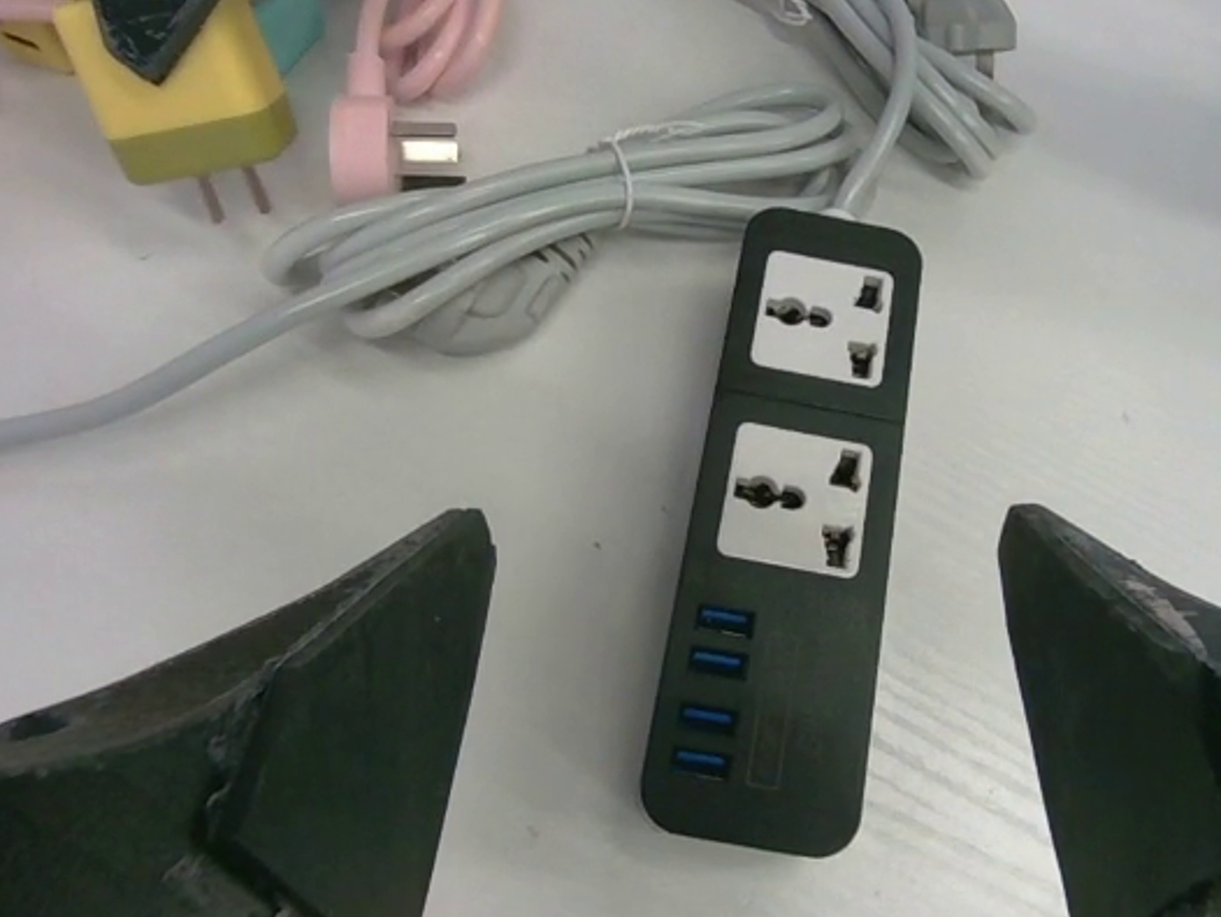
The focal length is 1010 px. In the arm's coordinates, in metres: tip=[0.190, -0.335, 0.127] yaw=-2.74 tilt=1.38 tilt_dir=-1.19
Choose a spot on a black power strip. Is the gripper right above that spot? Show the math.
Black power strip: pixel (753, 781)
Where the gripper would land: (711, 669)
Offset right in the image: about 0.009 m
Offset up in the image: about -0.022 m
Image right, in the arm's axes = (cos(yaw), sin(yaw)) = (cos(-2.74), sin(-2.74)) = (-0.920, -0.391)
Image up, in the arm's axes = (-sin(yaw), cos(yaw)) = (0.391, -0.920)
Move = offset right * image right + offset up * image up = 0.009 * (-0.920, -0.391) + (-0.022) * (0.391, -0.920) = (-0.017, 0.017) m
Goal = tip + move = (0.190, -0.335) + (-0.017, 0.017) = (0.173, -0.318) m
Distance to move = sqrt((-0.017)^2 + 0.017^2) = 0.024 m
Lined up (within 0.02 m)? 0.024 >= 0.02, so no
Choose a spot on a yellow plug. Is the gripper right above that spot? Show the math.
Yellow plug: pixel (191, 126)
Where the gripper would land: (711, 669)
Offset right in the image: about -0.133 m
Offset up in the image: about 0.128 m
Image right, in the arm's axes = (cos(yaw), sin(yaw)) = (cos(-2.74), sin(-2.74)) = (-0.920, -0.391)
Image up, in the arm's axes = (-sin(yaw), cos(yaw)) = (0.391, -0.920)
Move = offset right * image right + offset up * image up = -0.133 * (-0.920, -0.391) + 0.128 * (0.391, -0.920) = (0.172, -0.066) m
Goal = tip + move = (0.190, -0.335) + (0.172, -0.066) = (0.362, -0.401) m
Distance to move = sqrt(0.172^2 + (-0.066)^2) = 0.184 m
Lined up (within 0.02 m)? 0.184 >= 0.02, so no
